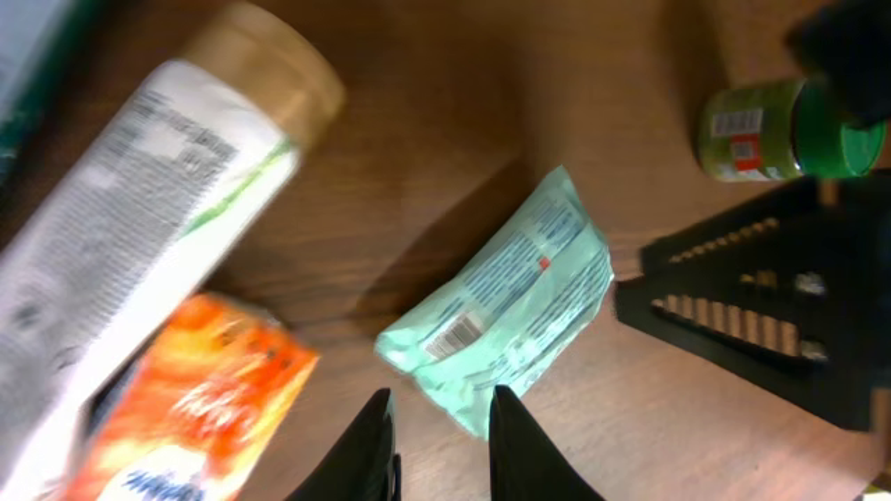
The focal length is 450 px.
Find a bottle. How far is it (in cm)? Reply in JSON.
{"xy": [181, 173], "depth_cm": 13.0}
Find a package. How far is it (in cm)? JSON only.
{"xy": [224, 368], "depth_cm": 15.9}
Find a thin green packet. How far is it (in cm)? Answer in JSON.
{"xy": [481, 338], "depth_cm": 21.2}
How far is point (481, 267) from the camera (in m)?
0.214
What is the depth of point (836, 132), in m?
0.256
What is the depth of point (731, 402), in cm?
38.4
